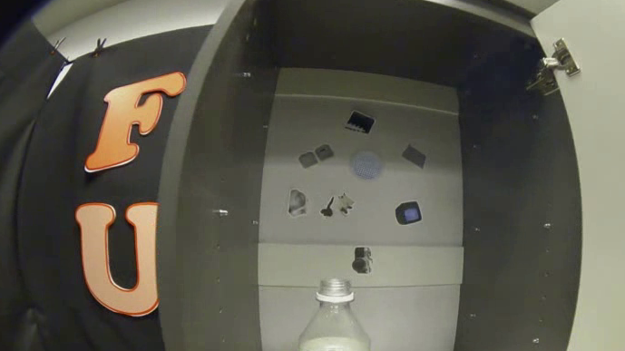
Comparing the spot at 589,107 with the spot at 366,62, the nearer to the camera is the spot at 589,107.
The camera sees the grey cabinet @ 210,251 at a depth of 23.7 centimetres.
The camera sees the spot at 248,155 at a depth of 38.3 centimetres.
